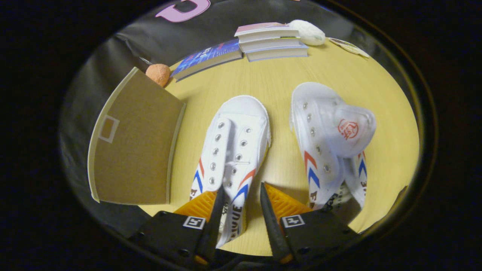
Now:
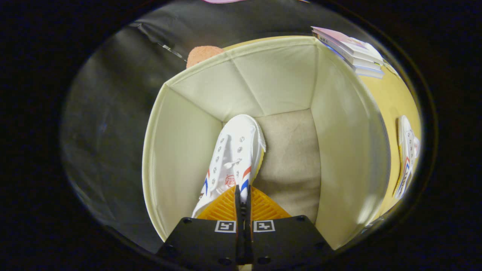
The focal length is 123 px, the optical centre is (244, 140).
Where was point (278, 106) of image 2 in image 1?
hidden
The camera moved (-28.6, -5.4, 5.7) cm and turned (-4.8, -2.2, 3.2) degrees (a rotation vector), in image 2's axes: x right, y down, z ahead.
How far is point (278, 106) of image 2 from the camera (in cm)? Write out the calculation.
Match in image 1: hidden, so can't triangulate
Depth ≈ 19.8 cm
